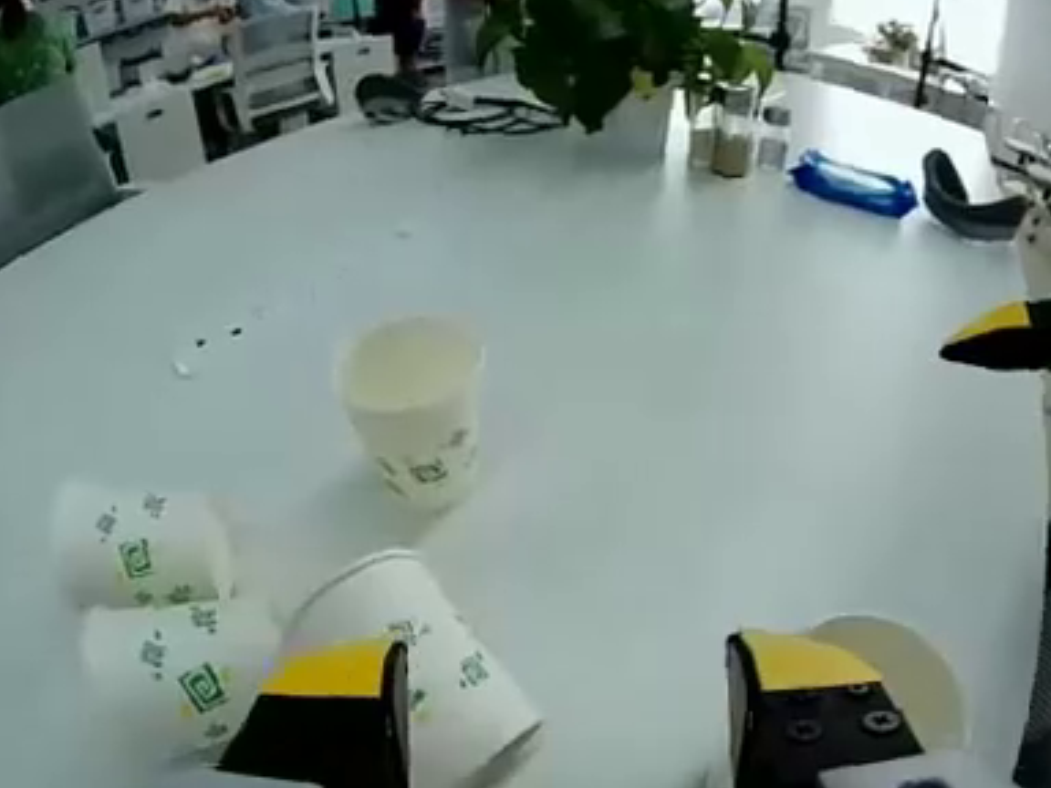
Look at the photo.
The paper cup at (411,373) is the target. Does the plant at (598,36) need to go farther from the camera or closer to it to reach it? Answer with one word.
closer

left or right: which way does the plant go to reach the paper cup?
left

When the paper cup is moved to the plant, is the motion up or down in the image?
up

